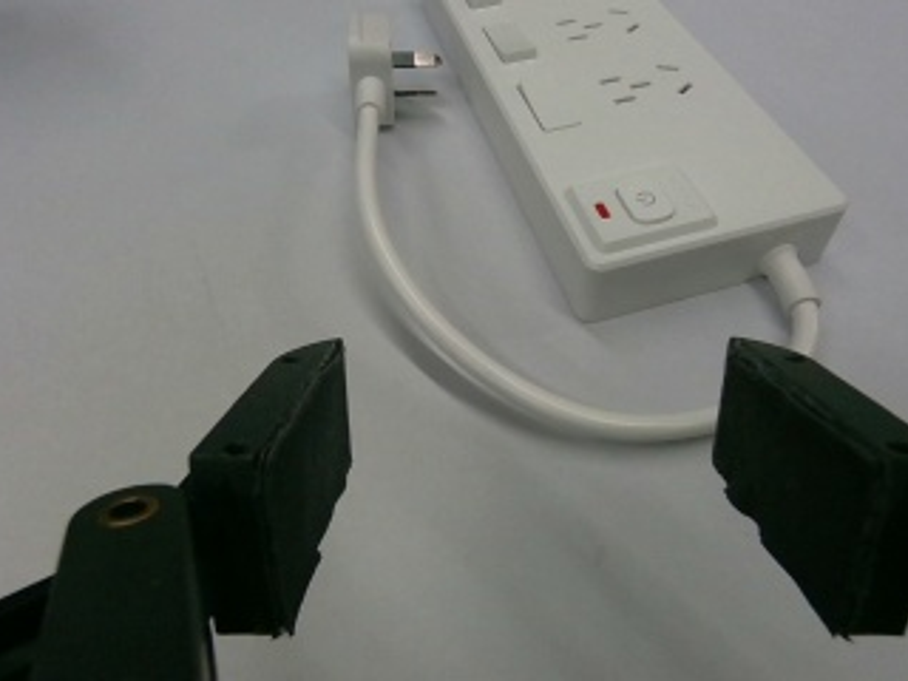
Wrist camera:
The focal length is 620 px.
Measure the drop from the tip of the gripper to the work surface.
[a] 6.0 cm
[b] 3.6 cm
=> [a] 6.0 cm
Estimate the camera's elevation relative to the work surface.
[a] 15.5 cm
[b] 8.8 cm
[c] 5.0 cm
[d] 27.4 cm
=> [a] 15.5 cm
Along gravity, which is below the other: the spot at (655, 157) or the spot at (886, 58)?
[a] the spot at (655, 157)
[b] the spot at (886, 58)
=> [b] the spot at (886, 58)
